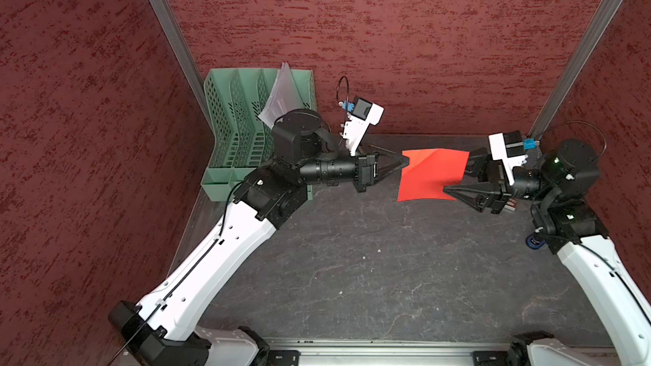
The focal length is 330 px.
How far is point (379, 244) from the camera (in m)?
0.96
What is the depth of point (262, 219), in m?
0.45
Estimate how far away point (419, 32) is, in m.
0.95
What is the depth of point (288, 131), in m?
0.45
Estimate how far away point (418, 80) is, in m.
1.08
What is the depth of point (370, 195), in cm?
106.4
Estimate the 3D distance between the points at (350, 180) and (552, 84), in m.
0.90
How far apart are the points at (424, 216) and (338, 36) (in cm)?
60.1
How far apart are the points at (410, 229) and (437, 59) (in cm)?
53.1
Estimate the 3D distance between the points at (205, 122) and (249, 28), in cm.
41.0
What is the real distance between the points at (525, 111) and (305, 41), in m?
0.81
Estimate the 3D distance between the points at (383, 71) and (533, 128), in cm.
62.6
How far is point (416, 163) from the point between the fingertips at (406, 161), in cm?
2.0
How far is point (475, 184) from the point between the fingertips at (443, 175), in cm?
6.0
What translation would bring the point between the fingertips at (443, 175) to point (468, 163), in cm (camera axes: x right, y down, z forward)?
5.2, -2.1, 2.6
